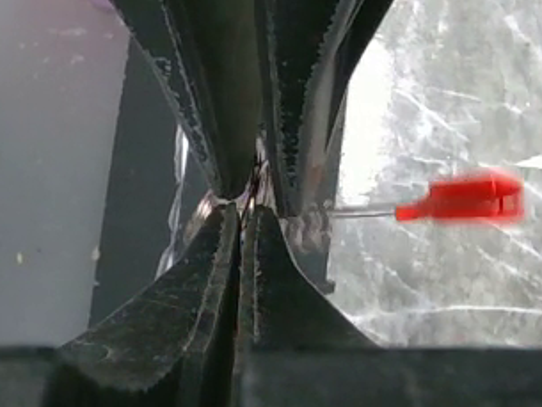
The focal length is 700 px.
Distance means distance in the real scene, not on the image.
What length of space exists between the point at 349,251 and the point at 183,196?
0.112 metres

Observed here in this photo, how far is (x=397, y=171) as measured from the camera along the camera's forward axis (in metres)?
0.414

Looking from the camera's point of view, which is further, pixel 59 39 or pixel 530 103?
pixel 59 39

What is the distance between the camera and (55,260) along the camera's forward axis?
1.564ft

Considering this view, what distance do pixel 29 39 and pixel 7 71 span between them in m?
0.029

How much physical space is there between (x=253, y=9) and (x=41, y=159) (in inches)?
15.79

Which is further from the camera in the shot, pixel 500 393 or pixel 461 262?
pixel 461 262

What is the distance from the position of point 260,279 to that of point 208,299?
0.010 metres

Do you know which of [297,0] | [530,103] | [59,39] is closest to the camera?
[297,0]

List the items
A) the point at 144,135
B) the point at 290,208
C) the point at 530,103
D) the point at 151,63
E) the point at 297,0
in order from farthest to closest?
1. the point at 144,135
2. the point at 530,103
3. the point at 290,208
4. the point at 151,63
5. the point at 297,0

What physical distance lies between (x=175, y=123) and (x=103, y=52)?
0.080 m

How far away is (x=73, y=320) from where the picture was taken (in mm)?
467

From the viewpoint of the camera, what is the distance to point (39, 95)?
49.8 centimetres

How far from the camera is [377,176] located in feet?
1.368

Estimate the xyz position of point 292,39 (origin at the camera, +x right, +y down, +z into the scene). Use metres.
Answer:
(0.003, -0.024, 0.099)

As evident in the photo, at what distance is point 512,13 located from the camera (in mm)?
401

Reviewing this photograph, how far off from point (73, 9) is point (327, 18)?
0.445m

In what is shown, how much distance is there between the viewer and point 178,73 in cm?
11.3

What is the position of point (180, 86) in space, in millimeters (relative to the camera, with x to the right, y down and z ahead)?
(-15, -20, 116)

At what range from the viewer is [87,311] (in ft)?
1.523

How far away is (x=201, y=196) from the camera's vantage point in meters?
0.446

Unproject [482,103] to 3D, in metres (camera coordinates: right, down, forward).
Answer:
(0.122, -0.058, 0.402)

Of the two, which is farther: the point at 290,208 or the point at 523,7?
the point at 523,7
